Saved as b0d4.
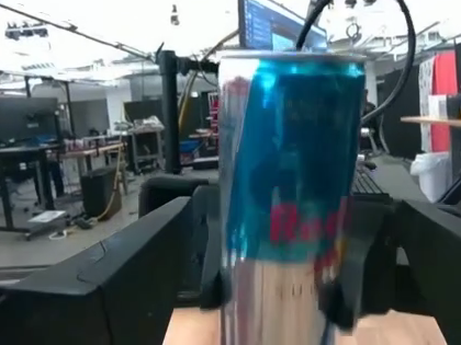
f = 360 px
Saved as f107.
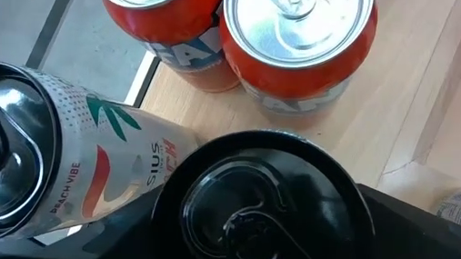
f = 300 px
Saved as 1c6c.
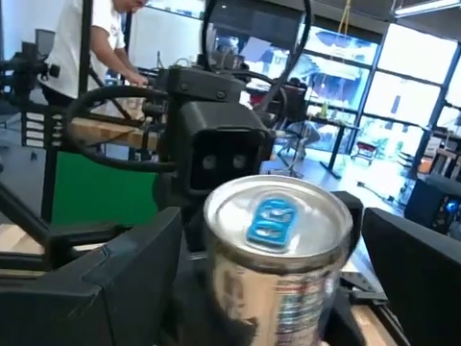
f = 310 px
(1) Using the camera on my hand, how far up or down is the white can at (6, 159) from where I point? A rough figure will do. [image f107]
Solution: 0.02 meters up
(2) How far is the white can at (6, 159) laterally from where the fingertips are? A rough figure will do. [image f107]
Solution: 0.08 meters left
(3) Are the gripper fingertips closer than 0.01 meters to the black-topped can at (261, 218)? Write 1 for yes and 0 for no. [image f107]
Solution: 0
